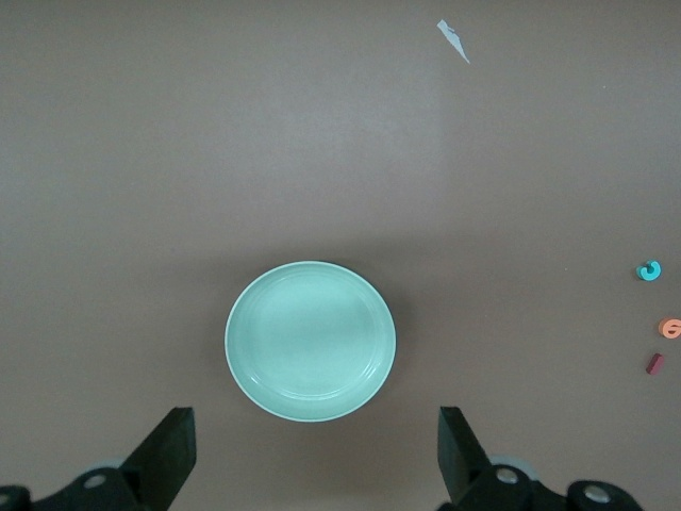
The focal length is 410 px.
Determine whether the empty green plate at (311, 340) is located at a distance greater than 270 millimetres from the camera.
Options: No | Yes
Yes
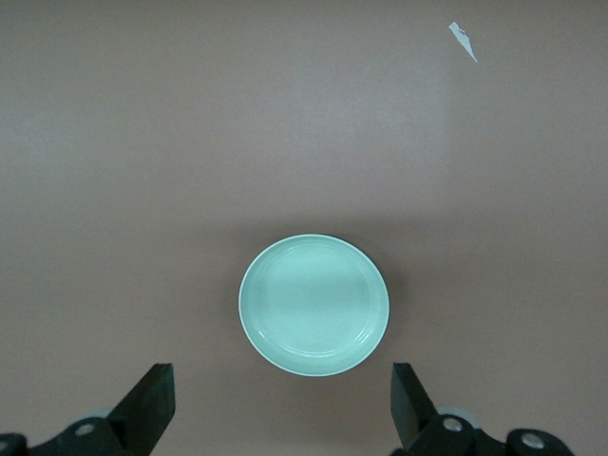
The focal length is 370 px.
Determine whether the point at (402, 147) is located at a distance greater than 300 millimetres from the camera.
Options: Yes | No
Yes
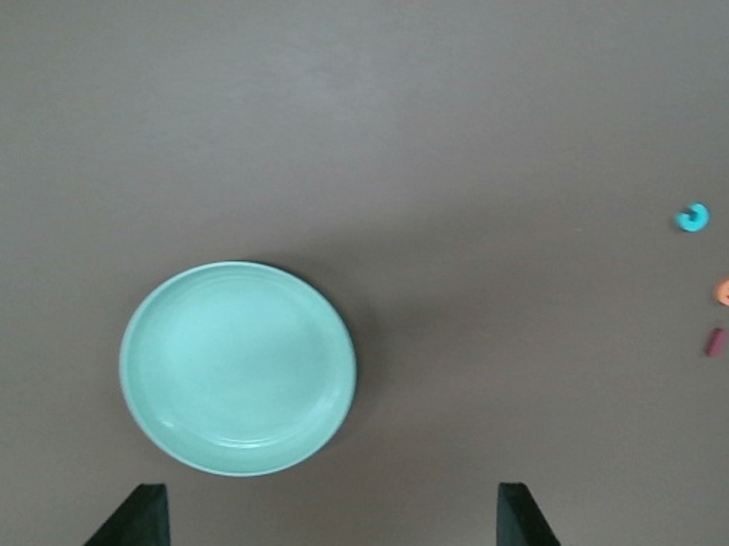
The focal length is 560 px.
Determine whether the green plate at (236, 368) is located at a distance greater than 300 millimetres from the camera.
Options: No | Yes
Yes
